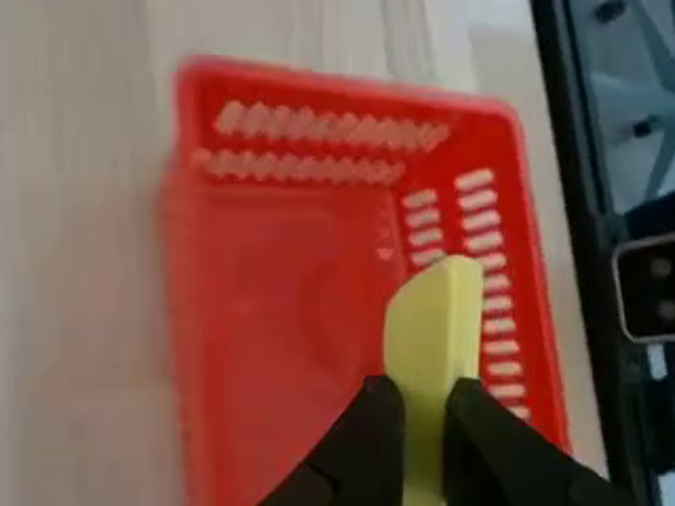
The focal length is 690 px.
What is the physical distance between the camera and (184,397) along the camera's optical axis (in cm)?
21.0

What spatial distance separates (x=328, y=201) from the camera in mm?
247

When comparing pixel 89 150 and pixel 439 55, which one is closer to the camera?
pixel 89 150

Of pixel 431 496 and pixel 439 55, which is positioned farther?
pixel 439 55

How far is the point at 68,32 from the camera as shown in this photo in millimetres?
216

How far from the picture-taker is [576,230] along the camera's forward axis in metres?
0.325

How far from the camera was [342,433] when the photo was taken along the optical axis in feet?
0.271

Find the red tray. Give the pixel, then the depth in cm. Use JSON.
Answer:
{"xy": [306, 304], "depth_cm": 23.6}

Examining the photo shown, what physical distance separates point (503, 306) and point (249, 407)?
88mm

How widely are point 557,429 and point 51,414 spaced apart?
0.150 metres

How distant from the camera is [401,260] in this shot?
258mm

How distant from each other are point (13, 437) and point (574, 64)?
30.1cm

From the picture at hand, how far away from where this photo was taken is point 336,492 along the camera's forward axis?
0.219 ft

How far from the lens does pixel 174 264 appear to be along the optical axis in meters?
0.218

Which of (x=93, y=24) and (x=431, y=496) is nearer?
(x=431, y=496)

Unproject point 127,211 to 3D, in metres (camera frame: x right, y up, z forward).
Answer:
(-0.065, 0.013, 0.213)

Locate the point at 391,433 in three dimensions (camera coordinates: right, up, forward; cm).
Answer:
(0.7, -2.2, 8.2)

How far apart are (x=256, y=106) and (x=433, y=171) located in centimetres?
7.6

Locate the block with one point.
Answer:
(431, 327)
